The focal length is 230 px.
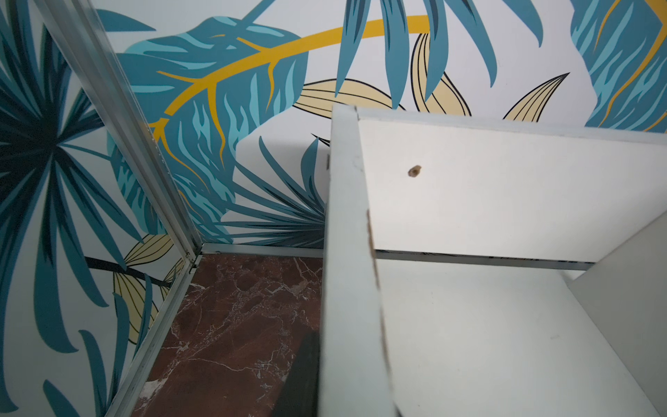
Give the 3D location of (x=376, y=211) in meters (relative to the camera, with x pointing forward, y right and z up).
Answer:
(0.134, 0.025, -0.002)

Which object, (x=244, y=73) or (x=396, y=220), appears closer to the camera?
(x=396, y=220)

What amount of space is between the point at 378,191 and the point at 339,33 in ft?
0.764

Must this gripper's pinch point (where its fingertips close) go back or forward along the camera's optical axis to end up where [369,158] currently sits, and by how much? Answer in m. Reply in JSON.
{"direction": "forward", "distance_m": 0.018}

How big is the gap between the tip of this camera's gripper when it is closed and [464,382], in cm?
9.5

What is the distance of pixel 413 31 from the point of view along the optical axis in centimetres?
27.1

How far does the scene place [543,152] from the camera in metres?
0.110

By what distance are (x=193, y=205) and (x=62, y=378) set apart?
26.0 centimetres

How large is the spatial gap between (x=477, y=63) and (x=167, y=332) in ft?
1.876

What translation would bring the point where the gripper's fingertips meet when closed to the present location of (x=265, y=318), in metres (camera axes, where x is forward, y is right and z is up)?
(0.296, -0.113, -0.124)

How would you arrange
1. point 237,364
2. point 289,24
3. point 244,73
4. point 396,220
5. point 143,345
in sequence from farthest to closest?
point 143,345
point 237,364
point 244,73
point 289,24
point 396,220

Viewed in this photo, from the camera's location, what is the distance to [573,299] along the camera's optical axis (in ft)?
0.576

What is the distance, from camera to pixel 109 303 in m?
0.329

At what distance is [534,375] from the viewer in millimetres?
139

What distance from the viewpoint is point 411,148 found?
10.9 cm

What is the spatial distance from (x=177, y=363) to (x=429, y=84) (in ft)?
1.667

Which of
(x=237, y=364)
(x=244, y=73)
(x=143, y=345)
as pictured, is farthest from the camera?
(x=143, y=345)

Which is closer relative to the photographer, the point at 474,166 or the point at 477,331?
the point at 474,166

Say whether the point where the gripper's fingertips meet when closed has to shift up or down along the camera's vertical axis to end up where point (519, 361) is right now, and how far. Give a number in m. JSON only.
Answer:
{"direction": "down", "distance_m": 0.038}

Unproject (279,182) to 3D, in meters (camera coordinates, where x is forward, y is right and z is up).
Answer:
(0.406, -0.092, 0.040)

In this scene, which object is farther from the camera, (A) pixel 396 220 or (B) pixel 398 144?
(A) pixel 396 220

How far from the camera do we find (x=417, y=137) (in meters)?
0.106

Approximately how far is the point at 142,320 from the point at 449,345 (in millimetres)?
479

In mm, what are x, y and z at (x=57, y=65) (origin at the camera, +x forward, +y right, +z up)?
(250, -296, 143)

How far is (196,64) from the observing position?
290 millimetres

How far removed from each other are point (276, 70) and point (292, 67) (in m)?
0.020

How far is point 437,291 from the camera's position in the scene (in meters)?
0.172
